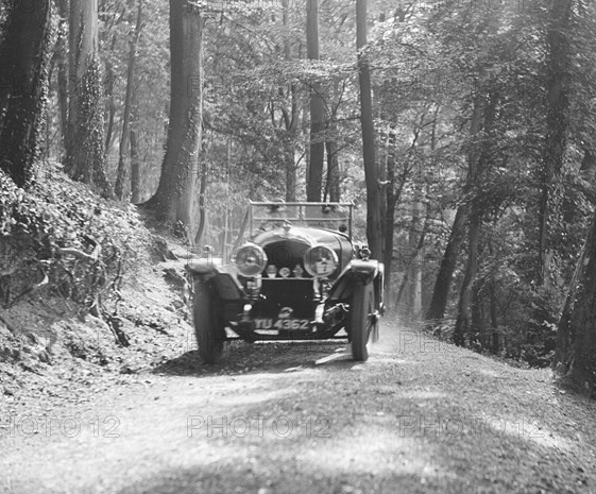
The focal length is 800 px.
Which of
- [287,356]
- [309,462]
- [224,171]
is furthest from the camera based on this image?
[224,171]

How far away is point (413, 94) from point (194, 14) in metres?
9.04

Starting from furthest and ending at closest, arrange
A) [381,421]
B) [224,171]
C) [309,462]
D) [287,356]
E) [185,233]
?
1. [224,171]
2. [185,233]
3. [287,356]
4. [381,421]
5. [309,462]

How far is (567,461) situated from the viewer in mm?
6265

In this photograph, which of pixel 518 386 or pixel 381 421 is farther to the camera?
pixel 518 386

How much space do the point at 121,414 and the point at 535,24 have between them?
14.9 metres

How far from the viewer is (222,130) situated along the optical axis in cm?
3116

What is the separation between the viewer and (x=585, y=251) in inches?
372

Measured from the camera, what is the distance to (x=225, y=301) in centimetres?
980

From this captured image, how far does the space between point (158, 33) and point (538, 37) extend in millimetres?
19646

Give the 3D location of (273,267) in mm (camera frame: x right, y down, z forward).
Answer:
(-309, 255, 10074)

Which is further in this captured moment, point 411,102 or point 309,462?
point 411,102

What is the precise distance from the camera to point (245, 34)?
32.4m

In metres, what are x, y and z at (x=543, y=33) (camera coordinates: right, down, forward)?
(5.65, -4.92, 18.47)

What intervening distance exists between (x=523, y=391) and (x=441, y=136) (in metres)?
24.8

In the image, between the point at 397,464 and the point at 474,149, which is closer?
the point at 397,464

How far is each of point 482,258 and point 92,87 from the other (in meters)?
15.7

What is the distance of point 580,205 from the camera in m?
19.7

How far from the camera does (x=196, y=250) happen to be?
18.8m

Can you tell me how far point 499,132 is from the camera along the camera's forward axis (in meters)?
20.4

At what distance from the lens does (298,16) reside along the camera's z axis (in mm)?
33034

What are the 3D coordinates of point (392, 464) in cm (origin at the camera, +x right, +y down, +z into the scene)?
(60, 137, 503)

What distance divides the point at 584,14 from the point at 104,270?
41.7 feet
